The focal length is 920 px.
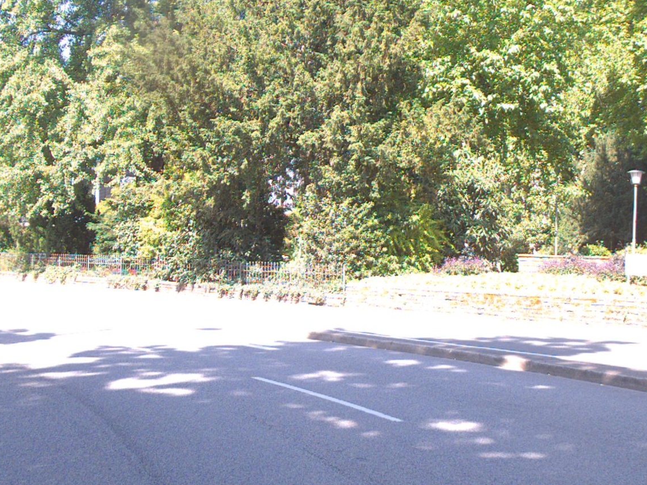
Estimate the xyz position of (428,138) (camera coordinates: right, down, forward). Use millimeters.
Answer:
(2659, -2511, 23205)

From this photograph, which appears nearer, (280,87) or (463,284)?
(463,284)

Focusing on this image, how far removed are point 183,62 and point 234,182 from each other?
4444mm

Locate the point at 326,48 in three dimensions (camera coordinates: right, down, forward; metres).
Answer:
(0.08, -4.85, 24.12)

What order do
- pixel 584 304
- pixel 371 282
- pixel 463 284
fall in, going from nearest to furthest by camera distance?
pixel 584 304 → pixel 463 284 → pixel 371 282

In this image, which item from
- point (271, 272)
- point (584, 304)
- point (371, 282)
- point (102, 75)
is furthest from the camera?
point (102, 75)

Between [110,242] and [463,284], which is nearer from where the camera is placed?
[463,284]

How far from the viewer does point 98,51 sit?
93.3 ft

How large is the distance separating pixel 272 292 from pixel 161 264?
17.7ft

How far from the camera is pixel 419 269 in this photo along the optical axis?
2512 centimetres

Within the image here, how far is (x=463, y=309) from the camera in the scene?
777 inches

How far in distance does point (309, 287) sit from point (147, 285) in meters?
7.13

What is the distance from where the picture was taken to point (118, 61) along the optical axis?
28631mm

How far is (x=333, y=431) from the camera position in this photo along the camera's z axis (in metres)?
7.58

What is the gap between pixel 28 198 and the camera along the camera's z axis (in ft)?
107

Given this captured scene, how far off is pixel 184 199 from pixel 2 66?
8.64 meters

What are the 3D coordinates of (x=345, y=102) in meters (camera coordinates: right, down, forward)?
(0.53, -3.32, 22.98)

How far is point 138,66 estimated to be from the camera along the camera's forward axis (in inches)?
1004

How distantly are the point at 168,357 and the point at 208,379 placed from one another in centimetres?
212

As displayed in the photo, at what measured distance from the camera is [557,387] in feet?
33.2

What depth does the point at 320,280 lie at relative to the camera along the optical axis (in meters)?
23.5

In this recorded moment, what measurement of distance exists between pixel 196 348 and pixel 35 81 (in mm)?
19535
